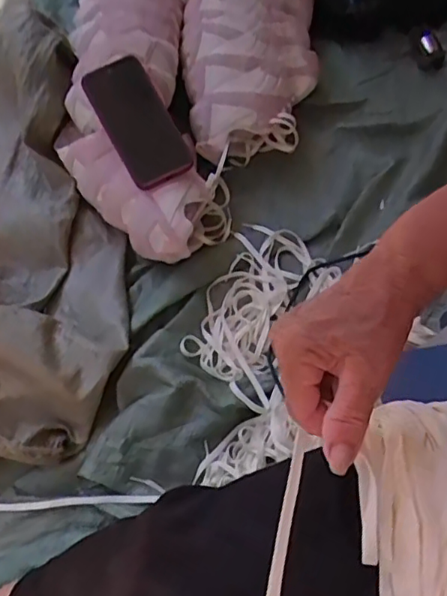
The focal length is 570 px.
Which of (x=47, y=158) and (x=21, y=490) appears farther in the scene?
(x=47, y=158)

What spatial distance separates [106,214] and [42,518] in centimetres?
40.5

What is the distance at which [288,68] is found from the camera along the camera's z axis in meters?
0.853

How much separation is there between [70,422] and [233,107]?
0.470 metres

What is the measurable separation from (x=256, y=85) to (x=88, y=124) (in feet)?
0.791

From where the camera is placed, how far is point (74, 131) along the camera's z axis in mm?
880

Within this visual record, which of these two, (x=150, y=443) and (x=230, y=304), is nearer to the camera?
(x=150, y=443)

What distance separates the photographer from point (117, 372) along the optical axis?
73.6 cm

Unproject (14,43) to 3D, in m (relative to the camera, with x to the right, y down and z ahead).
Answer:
(-0.289, -0.351, 0.846)

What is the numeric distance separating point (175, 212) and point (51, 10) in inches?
20.97

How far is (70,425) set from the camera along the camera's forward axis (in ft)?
2.346

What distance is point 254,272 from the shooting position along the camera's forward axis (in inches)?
32.28

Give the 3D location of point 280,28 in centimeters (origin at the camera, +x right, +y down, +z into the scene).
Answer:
(8.6, -39.5, 87.8)

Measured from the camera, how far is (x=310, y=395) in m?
0.316

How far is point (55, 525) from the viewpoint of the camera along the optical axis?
69.4cm

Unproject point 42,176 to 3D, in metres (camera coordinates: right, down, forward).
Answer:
(-0.255, -0.170, 0.841)

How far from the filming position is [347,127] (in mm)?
906

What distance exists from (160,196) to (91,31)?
10.94 inches

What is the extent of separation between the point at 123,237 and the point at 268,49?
0.336 metres

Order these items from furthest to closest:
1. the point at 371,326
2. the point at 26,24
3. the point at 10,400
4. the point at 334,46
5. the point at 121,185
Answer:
the point at 334,46 > the point at 26,24 > the point at 121,185 > the point at 10,400 > the point at 371,326

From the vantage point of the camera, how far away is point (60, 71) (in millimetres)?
822

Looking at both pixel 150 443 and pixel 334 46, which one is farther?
pixel 334 46

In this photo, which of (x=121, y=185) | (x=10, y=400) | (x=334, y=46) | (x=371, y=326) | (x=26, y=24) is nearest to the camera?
(x=371, y=326)
